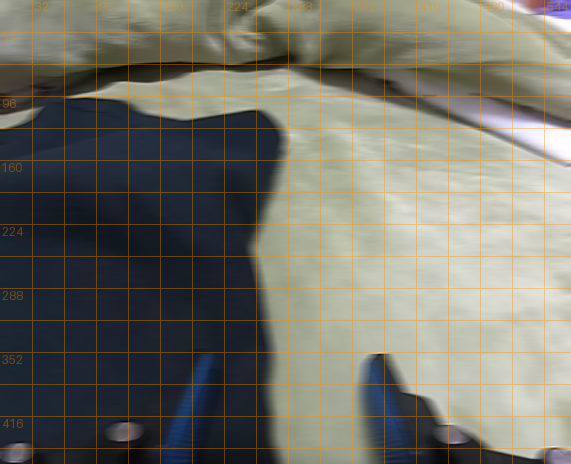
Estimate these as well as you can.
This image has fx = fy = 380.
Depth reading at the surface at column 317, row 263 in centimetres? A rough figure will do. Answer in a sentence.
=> The surface at column 317, row 263 appears at a camera distance of 17 cm.
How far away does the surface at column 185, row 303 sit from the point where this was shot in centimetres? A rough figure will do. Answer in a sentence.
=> The camera depth at the surface at column 185, row 303 is 14 cm.
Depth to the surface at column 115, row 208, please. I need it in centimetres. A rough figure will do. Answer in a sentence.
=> The camera depth at the surface at column 115, row 208 is 16 cm.
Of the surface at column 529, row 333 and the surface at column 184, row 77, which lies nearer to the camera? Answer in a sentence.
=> Between the surface at column 529, row 333 and the surface at column 184, row 77, the one more in the foreground is the surface at column 529, row 333.
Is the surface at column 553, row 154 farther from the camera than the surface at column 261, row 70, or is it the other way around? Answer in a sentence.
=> As for the surface at column 553, row 154 and the surface at column 261, row 70, the farther away is the surface at column 261, row 70.
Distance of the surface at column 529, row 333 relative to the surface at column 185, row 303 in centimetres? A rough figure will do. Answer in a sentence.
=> As the crow flies, the surface at column 185, row 303 to the surface at column 529, row 333 is 15 cm.
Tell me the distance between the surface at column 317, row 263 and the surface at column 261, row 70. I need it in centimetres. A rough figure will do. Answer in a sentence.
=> Measured point to point, the surface at column 317, row 263 and the surface at column 261, row 70 are 28 cm apart.
